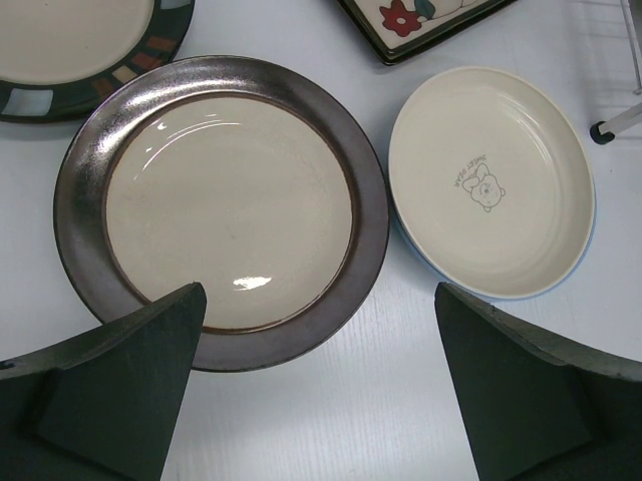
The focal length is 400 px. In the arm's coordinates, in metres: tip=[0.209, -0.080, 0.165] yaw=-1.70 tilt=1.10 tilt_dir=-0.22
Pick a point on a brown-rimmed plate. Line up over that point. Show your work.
Brown-rimmed plate: at (222, 172)
Going straight down, the gripper lands at: (289, 309)
Error right in the picture ≈ -0.051 m
Error up in the picture ≈ 0.100 m
Picture right, in the arm's axes = (cos(yaw), sin(yaw)) = (cos(-1.70), sin(-1.70)) = (-0.129, -0.992)
Picture up, in the arm's axes = (-sin(yaw), cos(yaw)) = (0.992, -0.129)
Move = error right × picture right + error up × picture up = -0.051 × (-0.129, -0.992) + 0.100 × (0.992, -0.129) = (0.106, 0.038) m
Goal = tip + move = (0.209, -0.080) + (0.106, 0.038) = (0.315, -0.042) m
Length of the move = √(0.106² + 0.038²) = 0.113 m
Lined up before the move (within 0.02 m)? 0.113 ≥ 0.02, so no
